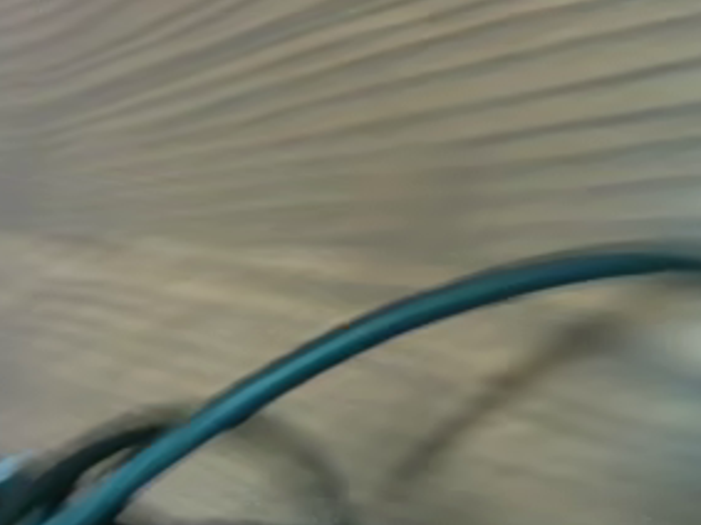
Operator: Seen from the camera, which is farther off, the point at [187, 234] or the point at [566, 186]?
1) the point at [566, 186]
2) the point at [187, 234]
Robot: 2
Operator: Camera distance of the point at [687, 82]?
1) 13 centimeters
2) 6 centimeters
3) 4 centimeters
4) 9 centimeters
Robot: 1
Operator: Depth reading at the point at [303, 402]?
1) 8 centimeters
2) 17 centimeters
3) 4 centimeters
Robot: 2
Operator: For this image, determine the depth of the point at [575, 338].
1) 6 centimeters
2) 13 centimeters
Robot: 2
